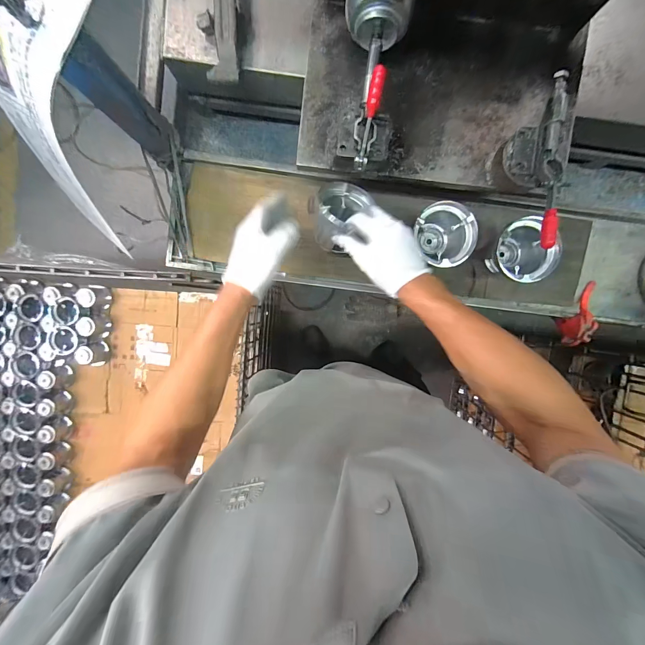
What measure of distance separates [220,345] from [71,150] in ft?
4.27

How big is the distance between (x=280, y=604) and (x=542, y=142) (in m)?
0.47

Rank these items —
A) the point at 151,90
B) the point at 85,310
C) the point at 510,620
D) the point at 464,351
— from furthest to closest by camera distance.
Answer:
the point at 85,310 > the point at 151,90 > the point at 464,351 > the point at 510,620

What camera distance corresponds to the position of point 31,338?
40.06 inches

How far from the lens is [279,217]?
0.41 m

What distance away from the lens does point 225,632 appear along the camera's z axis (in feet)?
0.47

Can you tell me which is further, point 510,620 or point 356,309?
point 356,309

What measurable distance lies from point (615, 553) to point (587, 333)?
43.6cm

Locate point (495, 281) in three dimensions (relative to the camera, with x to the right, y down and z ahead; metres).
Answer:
(0.301, -0.071, 0.542)

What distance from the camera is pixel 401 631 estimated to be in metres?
0.13

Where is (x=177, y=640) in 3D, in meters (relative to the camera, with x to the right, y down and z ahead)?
(-0.065, 0.143, 0.140)

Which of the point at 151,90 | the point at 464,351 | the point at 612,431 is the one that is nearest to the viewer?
the point at 464,351

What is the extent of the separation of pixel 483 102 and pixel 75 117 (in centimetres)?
140.4

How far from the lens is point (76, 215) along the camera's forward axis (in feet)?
4.09

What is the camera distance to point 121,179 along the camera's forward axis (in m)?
1.26

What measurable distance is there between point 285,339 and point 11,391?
36.53 inches

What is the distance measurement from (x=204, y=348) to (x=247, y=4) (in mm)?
473

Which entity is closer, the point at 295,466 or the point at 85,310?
the point at 295,466

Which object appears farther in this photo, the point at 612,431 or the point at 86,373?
the point at 86,373

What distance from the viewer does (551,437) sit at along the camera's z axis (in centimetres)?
30.3

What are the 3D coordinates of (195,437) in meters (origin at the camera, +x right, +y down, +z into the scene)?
(-0.150, 0.136, 0.367)

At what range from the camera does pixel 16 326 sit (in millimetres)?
1011

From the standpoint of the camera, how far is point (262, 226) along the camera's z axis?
396 millimetres
